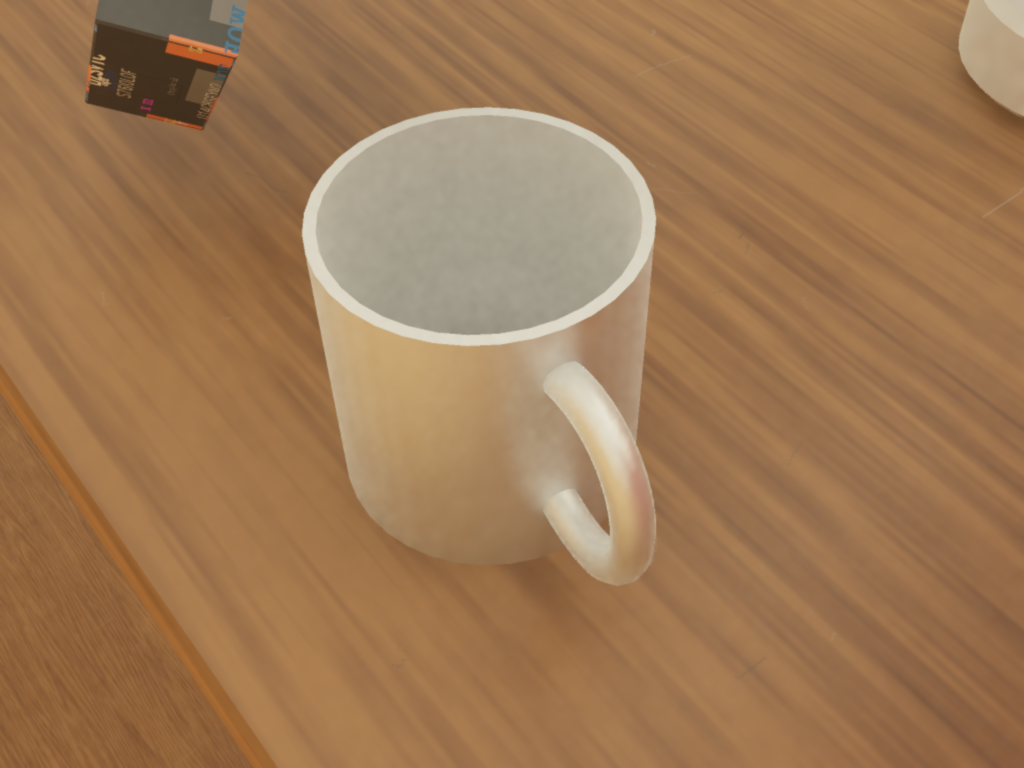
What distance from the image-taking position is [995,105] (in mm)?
450

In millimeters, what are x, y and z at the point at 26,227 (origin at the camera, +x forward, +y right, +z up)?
(417, -160, 52)

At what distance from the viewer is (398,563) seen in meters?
0.329

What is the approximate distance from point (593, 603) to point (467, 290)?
98 mm

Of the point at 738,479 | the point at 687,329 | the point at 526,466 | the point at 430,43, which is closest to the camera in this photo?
the point at 526,466

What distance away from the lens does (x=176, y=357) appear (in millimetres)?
378

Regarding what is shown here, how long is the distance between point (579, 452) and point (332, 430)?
0.285 feet

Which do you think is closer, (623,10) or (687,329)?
(687,329)

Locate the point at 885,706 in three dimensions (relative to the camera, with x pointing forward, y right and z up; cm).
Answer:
(30.0, 8.9, -7.7)

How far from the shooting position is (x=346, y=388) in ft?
0.981

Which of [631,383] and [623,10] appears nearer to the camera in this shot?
[631,383]

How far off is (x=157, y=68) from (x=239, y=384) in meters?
0.096

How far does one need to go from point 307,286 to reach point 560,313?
0.284 ft

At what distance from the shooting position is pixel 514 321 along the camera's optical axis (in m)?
0.371

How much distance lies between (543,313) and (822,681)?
12.8 centimetres

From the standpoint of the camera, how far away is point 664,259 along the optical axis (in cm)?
40.1

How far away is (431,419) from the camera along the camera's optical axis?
11.23 inches

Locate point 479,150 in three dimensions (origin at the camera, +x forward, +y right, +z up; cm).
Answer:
(32.3, -0.8, 6.0)

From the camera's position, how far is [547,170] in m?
0.324

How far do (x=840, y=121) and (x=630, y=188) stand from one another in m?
0.176

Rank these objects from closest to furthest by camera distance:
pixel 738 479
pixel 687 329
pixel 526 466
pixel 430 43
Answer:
1. pixel 526 466
2. pixel 738 479
3. pixel 687 329
4. pixel 430 43

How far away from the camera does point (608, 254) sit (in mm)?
327
